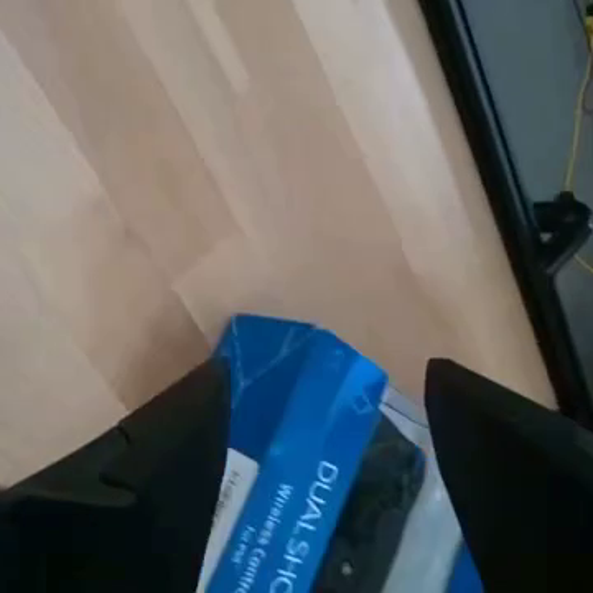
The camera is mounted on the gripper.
Along the gripper's pointing direction, how far is the fingertip plane from the blue packet at 308,478 (centimeters)? Leave out the unit.
=> 6.6
Which horizontal and vertical shift centers the end effector on the blue packet at 308,478 (centimeters)?
=> left by 0.1, down by 7.6
